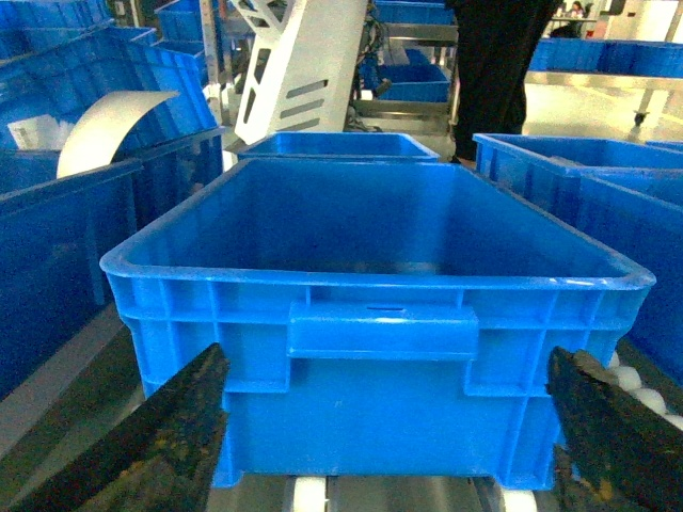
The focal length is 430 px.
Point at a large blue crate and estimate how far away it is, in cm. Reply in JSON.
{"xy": [366, 293], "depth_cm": 23.2}
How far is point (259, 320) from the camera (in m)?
0.236
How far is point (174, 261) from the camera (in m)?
0.318
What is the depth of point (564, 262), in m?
0.330
